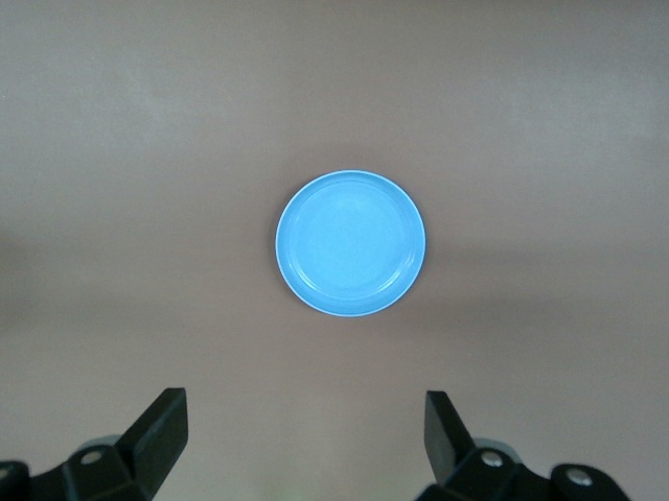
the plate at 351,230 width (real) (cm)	19.5
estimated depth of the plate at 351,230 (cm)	54.3
